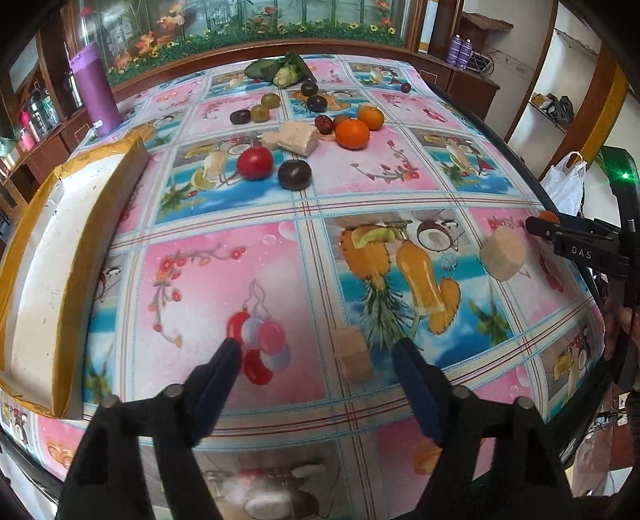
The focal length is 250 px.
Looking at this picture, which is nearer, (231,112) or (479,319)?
(479,319)

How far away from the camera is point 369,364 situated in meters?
0.129

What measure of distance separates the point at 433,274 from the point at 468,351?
0.196 feet

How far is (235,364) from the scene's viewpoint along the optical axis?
98mm

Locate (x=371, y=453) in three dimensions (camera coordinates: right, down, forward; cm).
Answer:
(2.9, 9.5, 10.4)

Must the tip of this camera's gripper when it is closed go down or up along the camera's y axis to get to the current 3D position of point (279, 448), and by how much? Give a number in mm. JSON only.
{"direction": "down", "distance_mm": 56}

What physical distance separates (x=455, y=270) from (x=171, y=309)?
0.204 meters

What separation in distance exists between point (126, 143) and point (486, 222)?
40.1cm

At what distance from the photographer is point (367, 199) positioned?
194 millimetres

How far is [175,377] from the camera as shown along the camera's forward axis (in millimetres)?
121

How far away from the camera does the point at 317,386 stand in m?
0.124

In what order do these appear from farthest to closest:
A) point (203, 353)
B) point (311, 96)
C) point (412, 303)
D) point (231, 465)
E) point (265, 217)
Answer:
1. point (311, 96)
2. point (265, 217)
3. point (412, 303)
4. point (203, 353)
5. point (231, 465)

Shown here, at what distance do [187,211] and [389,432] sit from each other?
21.7cm

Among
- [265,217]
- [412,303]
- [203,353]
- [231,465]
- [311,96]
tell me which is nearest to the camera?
[231,465]

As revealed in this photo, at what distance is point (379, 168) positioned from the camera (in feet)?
0.708

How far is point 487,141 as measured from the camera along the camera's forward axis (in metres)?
0.287

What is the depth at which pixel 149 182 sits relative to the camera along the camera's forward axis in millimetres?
204

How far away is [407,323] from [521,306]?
112 mm

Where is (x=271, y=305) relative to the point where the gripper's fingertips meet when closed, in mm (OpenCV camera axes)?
(-27, -17, 16)

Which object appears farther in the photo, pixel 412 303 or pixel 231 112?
pixel 231 112

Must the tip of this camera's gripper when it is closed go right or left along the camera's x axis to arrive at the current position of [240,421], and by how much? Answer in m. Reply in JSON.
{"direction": "left", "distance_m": 0.041}

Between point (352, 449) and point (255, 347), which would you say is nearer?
point (352, 449)

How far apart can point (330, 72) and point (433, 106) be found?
21.3 centimetres

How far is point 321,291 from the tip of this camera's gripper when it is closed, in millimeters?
33

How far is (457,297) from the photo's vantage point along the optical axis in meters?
0.153

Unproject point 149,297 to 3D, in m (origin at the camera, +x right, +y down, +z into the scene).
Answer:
(-0.118, 0.015, 0.145)

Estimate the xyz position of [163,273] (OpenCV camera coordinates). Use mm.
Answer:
(-111, -2, 154)
